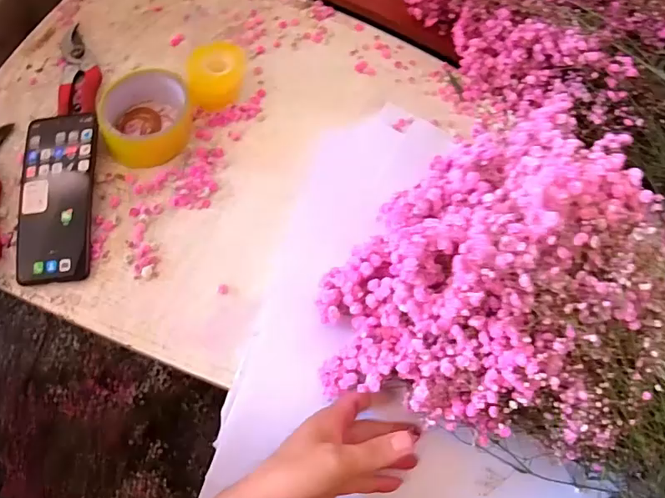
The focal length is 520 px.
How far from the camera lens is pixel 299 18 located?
24.00 inches

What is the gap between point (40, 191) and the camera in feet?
1.420

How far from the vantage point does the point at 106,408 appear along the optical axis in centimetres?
91.1

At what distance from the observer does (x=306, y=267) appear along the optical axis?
485 mm

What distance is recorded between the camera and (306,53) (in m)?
0.590

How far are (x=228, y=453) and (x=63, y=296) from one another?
209mm

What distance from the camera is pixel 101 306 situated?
16.93 inches

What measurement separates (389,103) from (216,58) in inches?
8.10

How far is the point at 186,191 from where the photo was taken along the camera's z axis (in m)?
0.483

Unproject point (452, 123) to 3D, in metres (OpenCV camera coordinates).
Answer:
(0.139, -0.157, 0.601)

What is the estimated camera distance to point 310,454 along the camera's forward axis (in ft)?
1.094

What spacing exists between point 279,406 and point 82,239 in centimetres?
23.8

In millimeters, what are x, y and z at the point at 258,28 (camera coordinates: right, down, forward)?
(-97, -275, 590)

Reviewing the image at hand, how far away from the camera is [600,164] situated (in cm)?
35.1

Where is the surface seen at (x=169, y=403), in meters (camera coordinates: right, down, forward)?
(-0.319, 0.281, 0.924)
